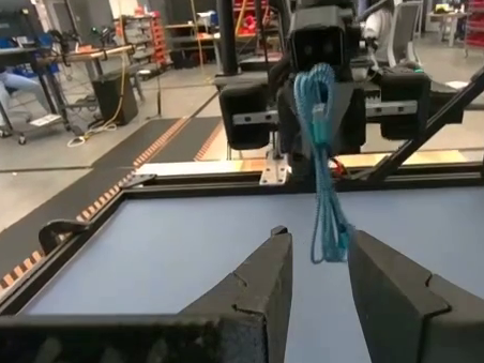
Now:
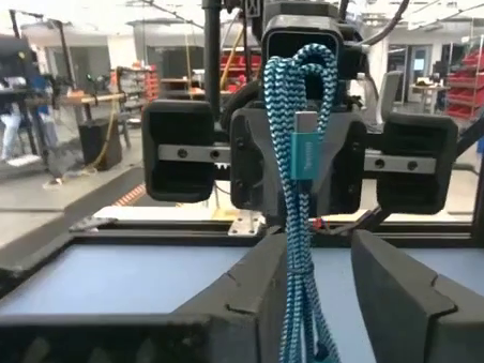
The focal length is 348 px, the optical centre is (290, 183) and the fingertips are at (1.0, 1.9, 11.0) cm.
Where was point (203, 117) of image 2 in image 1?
[258, 93]
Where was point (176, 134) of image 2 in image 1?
[242, 107]
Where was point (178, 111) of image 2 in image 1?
[243, 94]
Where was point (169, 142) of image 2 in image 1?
[238, 113]
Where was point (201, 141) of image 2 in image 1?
[258, 109]
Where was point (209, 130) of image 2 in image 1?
[262, 101]
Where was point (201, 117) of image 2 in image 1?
[256, 93]
